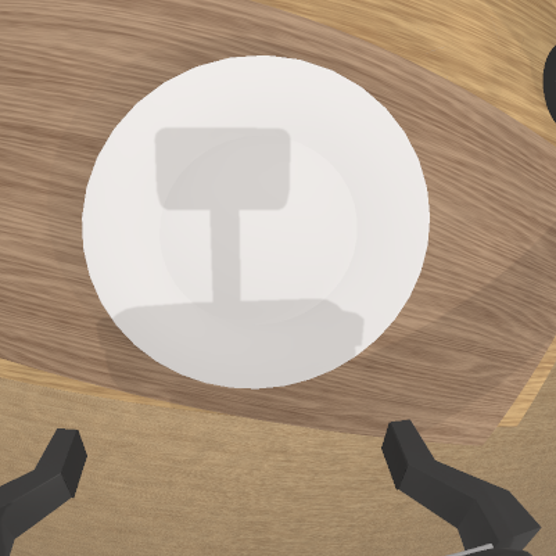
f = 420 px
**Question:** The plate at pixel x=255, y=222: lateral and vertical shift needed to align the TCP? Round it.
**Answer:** Move the gripper 0.02 m right and 0.01 m up.

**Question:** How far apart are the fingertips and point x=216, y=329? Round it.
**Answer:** It measures 0.21 m.

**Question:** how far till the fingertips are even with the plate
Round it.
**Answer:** Something like 0.20 m.

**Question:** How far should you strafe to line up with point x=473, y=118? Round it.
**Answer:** Looks like 0.20 m right.

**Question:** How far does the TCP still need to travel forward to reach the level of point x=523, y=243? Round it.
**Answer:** Roughly 0.21 m ahead of the tips.

